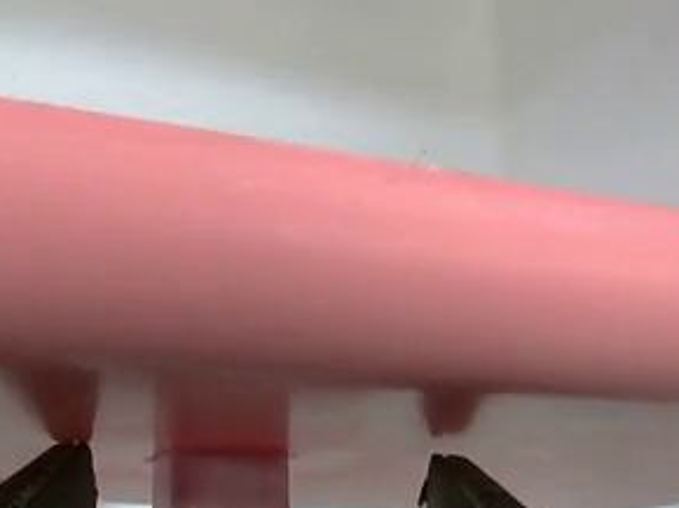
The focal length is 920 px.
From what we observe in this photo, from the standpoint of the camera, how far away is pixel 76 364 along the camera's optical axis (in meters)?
0.095

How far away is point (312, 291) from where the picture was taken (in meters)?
0.095

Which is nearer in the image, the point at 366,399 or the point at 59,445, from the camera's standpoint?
the point at 366,399

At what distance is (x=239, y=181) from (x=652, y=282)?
5.1 cm

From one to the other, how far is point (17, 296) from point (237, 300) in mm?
21

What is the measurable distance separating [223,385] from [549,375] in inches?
1.52

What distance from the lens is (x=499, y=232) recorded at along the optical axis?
0.343ft

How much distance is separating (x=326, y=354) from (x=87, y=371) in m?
0.026

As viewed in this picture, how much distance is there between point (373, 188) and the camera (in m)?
0.101

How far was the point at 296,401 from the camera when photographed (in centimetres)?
11.3

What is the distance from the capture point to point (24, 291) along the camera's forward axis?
0.281 ft

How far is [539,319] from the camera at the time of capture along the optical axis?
10.5cm

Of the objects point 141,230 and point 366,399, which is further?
point 366,399

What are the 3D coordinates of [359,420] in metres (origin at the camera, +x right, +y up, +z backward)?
(0.003, -0.023, -0.125)

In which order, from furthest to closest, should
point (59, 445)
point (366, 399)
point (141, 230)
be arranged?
1. point (59, 445)
2. point (366, 399)
3. point (141, 230)

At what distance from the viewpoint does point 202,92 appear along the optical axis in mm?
356

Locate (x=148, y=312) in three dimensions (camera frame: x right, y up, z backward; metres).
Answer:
(-0.019, -0.006, -0.090)

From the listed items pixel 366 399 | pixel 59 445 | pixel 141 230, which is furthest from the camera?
pixel 59 445

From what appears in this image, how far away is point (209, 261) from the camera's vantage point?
9.1cm

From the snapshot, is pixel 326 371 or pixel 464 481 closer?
pixel 326 371

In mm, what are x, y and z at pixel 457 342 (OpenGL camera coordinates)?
(13, -10, -103)

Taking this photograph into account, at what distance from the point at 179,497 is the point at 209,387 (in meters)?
0.037

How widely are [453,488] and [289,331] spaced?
4.3 centimetres
